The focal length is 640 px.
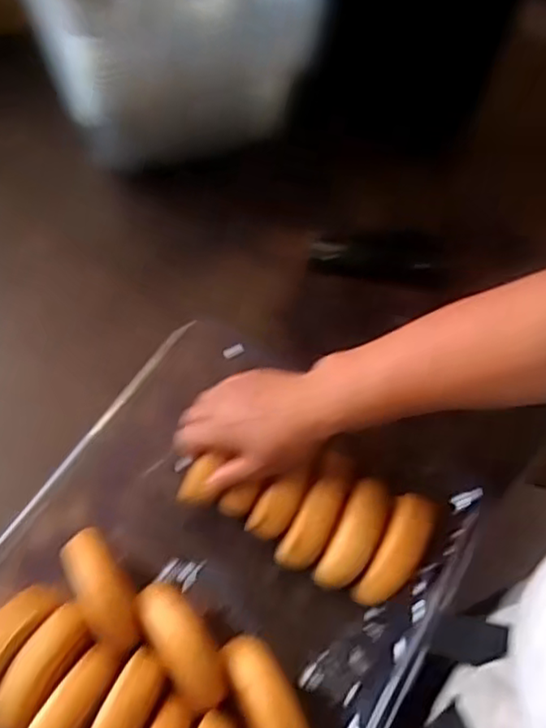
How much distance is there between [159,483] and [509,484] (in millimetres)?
337

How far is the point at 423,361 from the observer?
1.484 ft

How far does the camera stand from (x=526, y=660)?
1.010ft

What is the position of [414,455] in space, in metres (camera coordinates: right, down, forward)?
(0.135, 0.088, 0.639)

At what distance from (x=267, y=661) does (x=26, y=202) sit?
63.7 centimetres

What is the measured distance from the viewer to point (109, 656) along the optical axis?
49.0 centimetres

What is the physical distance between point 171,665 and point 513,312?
1.149 feet

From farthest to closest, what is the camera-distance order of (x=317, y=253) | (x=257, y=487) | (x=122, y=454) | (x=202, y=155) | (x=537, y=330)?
1. (x=202, y=155)
2. (x=317, y=253)
3. (x=122, y=454)
4. (x=257, y=487)
5. (x=537, y=330)

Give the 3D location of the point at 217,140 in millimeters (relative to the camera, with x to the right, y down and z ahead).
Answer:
(-76, -303, 851)

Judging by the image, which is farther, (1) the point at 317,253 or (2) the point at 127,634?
(1) the point at 317,253

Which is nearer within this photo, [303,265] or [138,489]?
[138,489]

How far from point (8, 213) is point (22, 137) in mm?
102

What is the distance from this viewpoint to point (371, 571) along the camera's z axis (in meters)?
0.53

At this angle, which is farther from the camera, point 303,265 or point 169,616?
point 303,265

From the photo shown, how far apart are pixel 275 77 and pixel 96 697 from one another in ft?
2.32

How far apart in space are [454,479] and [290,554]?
0.18 metres

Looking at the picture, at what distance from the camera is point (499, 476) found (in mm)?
627

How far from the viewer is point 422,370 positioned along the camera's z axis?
1.481ft

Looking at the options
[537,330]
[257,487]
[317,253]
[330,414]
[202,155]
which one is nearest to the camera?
[537,330]

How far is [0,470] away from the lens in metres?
0.65

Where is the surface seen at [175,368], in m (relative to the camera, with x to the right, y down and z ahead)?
(-0.099, 0.005, 0.642)

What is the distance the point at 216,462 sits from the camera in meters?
0.54

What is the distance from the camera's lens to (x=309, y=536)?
549mm
